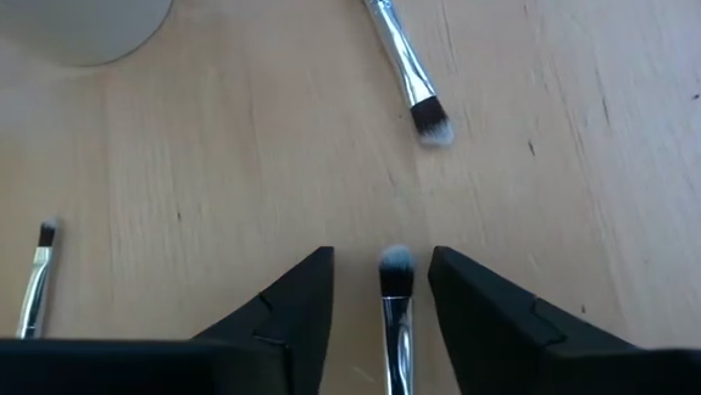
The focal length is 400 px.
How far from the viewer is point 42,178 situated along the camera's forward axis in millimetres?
96

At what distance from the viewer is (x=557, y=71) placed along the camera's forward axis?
100 millimetres

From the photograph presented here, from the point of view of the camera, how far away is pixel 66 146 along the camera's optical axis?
98 millimetres

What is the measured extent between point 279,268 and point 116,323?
0.04m

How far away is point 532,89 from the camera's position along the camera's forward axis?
94 millimetres

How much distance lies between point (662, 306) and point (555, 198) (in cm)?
3.2

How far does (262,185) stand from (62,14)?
6.4 centimetres

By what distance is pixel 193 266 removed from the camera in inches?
3.61

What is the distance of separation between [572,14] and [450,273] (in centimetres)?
7.5

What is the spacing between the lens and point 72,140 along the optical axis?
0.321 ft

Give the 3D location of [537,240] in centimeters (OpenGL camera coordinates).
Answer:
(4.4, -1.0, -9.3)

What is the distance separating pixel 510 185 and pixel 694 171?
0.05 metres

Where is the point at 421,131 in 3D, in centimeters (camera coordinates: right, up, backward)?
(1.6, 1.6, -9.2)

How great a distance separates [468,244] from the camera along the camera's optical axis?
9.1 cm

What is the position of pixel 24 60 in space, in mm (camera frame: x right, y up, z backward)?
(-88, 37, -104)

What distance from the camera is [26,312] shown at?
91 mm

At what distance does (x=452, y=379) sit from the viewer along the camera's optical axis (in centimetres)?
8.9

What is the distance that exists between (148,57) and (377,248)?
0.255ft
